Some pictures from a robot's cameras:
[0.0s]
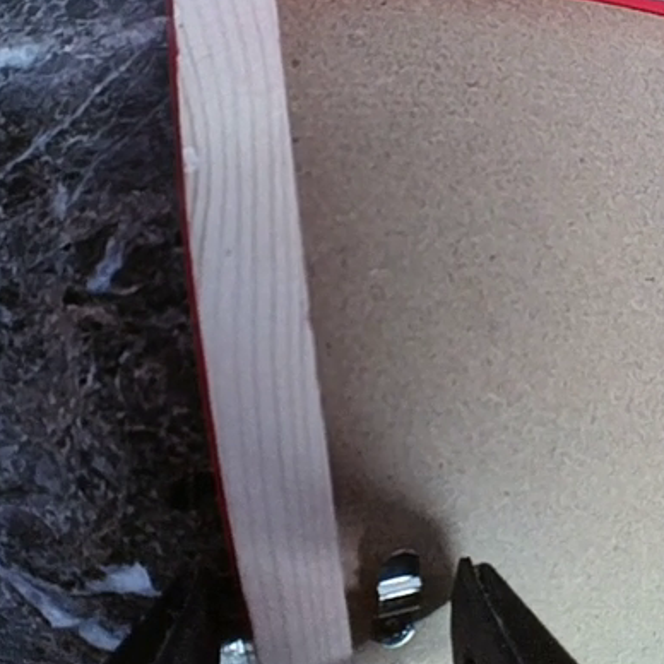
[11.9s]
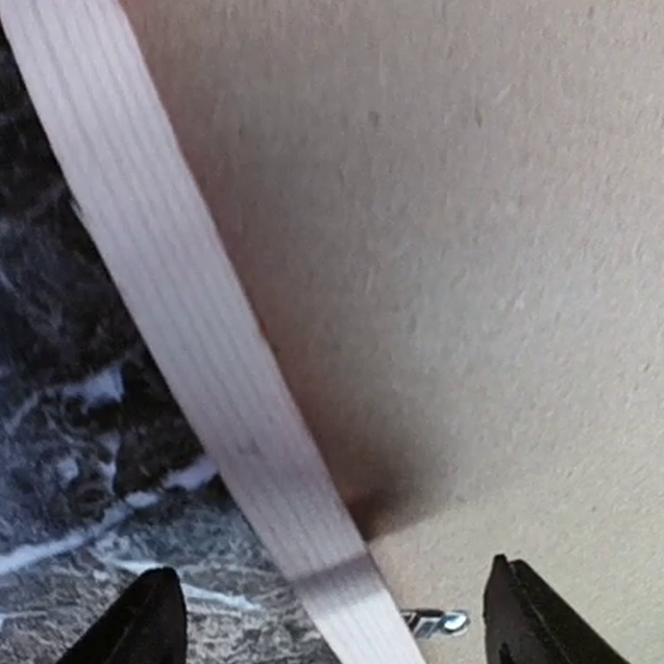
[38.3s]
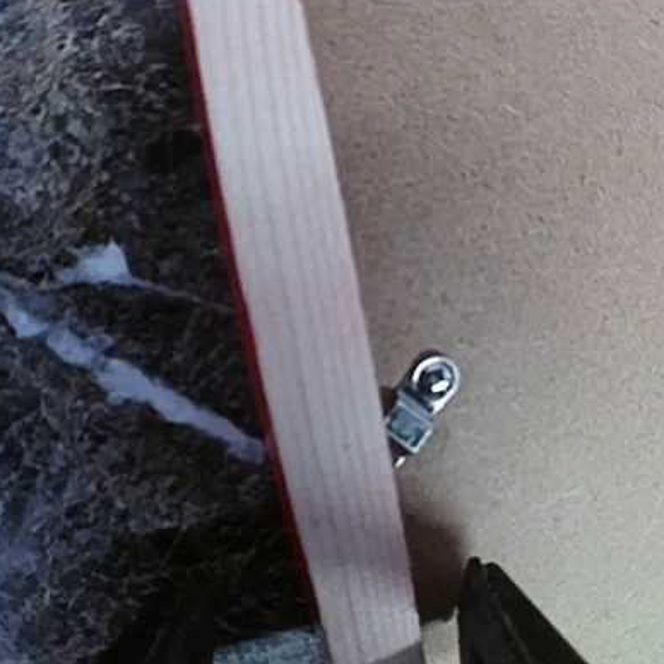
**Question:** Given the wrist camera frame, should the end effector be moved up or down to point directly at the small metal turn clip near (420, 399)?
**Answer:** Direction: up.

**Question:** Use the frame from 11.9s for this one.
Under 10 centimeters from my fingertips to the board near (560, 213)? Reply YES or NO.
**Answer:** YES.

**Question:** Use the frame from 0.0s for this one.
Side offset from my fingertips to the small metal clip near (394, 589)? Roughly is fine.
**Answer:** That's 1 centimeter right.

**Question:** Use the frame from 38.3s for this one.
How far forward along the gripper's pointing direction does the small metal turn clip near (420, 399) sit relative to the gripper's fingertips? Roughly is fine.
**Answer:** About 2 centimeters.

